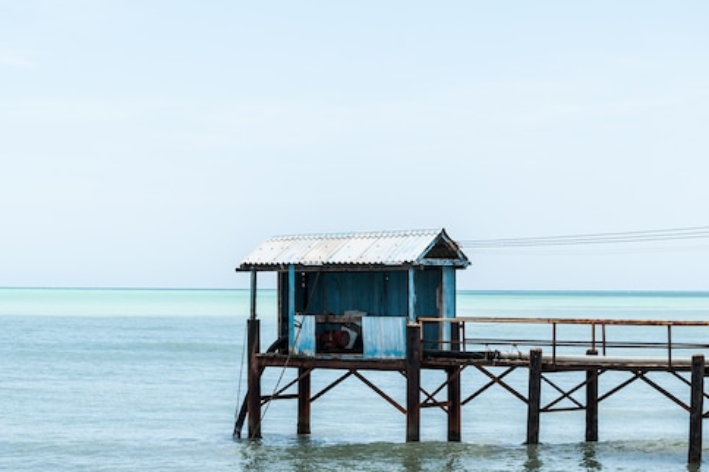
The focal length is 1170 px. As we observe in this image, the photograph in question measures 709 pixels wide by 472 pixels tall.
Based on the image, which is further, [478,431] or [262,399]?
[478,431]

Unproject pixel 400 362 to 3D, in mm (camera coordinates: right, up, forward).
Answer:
(1198, -3295, 30309)

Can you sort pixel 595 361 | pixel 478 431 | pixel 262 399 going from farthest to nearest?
pixel 478 431, pixel 262 399, pixel 595 361

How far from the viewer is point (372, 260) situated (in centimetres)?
3055

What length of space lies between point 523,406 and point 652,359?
23.5m

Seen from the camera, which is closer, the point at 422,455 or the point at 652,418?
the point at 422,455

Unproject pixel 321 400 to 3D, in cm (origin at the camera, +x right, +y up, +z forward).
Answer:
(-149, -745, 5257)

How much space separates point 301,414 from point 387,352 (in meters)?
6.38

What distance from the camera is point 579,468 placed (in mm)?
29837

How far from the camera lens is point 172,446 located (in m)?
36.3

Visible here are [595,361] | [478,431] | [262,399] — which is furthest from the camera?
[478,431]

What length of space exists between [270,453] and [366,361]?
163 inches

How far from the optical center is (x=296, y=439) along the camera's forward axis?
35.1m

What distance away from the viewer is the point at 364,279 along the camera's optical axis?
1275 inches

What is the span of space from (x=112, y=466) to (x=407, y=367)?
9067mm

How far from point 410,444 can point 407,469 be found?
1853mm

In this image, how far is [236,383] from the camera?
64.5 metres

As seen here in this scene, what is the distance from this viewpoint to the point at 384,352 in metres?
30.5

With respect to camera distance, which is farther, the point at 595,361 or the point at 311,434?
the point at 311,434

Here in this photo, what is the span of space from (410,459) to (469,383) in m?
36.6

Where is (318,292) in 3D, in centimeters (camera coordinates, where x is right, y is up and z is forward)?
(-102, -161, 3316)

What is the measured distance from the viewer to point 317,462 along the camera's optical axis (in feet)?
102

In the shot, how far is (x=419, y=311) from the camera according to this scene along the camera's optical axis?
3213 cm
